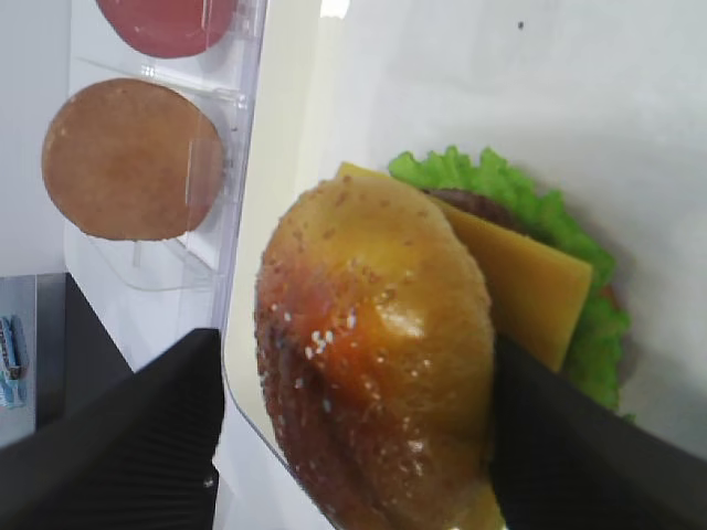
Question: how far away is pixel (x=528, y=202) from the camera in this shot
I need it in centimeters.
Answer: 15.2 centimeters

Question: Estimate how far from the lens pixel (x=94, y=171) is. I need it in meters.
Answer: 0.295 meters

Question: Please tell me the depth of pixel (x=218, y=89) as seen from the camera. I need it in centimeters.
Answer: 31.9 centimeters

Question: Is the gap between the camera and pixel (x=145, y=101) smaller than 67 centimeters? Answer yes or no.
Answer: yes

